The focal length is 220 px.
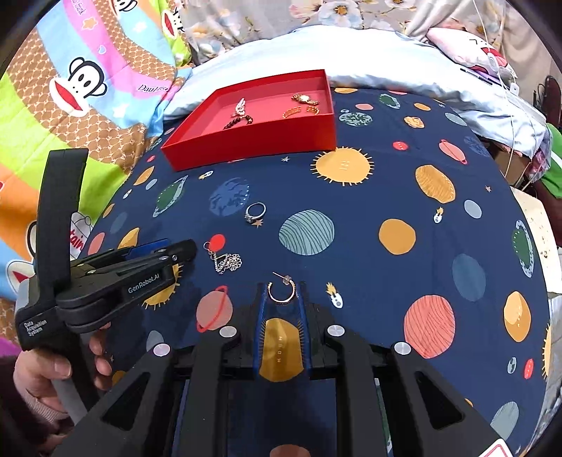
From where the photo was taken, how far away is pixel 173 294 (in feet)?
0.610

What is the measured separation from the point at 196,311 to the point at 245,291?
0.049 metres

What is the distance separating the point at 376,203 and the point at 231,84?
45.3 centimetres

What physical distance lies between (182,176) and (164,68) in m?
0.626

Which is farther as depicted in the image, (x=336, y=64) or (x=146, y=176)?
(x=336, y=64)

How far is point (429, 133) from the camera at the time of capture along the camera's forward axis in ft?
0.788

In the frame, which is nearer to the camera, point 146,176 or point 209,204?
point 209,204

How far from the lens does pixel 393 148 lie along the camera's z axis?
23.1cm

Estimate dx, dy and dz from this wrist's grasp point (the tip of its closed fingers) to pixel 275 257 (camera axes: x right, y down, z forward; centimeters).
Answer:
(-0.7, -1.9, 5.6)

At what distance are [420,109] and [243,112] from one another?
0.336 metres

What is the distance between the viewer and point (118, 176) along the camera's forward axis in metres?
0.362

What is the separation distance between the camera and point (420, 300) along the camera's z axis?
136 mm

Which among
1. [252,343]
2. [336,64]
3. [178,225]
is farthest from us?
[336,64]

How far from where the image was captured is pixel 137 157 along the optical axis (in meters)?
0.398

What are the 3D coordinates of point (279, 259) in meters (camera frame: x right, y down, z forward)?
(-0.003, 0.020, 0.183)

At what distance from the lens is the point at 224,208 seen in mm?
230

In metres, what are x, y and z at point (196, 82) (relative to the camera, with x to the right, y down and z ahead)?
(-0.281, -0.504, 0.539)

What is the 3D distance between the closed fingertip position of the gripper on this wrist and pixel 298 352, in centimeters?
4.7

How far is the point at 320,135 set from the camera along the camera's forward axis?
230 millimetres

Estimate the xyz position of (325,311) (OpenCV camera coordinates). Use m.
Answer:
(0.020, 0.035, 0.096)

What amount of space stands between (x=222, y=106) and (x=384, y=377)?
0.527m

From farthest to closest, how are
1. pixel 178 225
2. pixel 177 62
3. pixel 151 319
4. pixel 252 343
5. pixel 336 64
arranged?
1. pixel 177 62
2. pixel 336 64
3. pixel 178 225
4. pixel 151 319
5. pixel 252 343

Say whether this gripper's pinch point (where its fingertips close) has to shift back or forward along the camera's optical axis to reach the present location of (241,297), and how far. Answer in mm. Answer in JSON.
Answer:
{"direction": "forward", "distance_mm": 42}

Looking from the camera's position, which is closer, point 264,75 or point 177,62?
point 264,75

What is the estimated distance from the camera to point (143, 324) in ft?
0.568

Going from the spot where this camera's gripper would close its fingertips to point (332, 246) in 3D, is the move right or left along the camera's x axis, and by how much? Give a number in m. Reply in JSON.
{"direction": "right", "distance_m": 0.041}

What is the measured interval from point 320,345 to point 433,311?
0.114 meters
